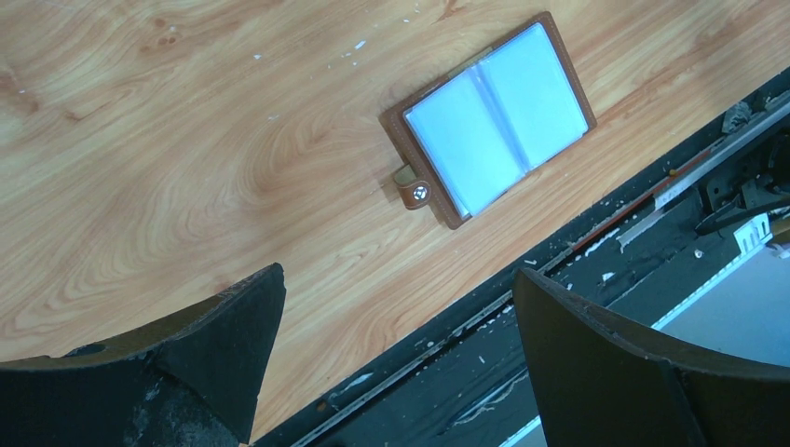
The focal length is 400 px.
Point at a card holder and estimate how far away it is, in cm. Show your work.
Position in the image: (503, 112)
Endpoints: (453, 70), (521, 178)
Apparent span = sqrt((521 - 453)**2 + (178 - 70)**2) = 128 px
Real span ~ 9.9 cm
Distance from the camera = focal length * real span / apparent span = 400 * 9.9 / 128 = 30.9 cm
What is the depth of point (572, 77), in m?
0.325
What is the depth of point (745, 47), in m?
0.377
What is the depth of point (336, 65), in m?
0.279
